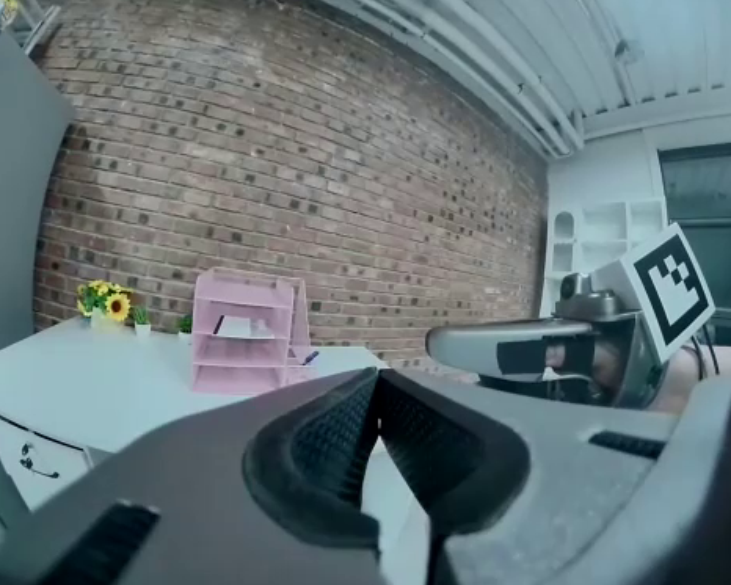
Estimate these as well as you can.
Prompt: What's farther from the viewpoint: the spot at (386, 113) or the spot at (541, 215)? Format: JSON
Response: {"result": "spot at (541, 215)"}

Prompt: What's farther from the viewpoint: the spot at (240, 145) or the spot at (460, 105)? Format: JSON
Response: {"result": "spot at (460, 105)"}

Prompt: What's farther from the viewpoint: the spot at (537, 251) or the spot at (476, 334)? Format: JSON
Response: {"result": "spot at (537, 251)"}

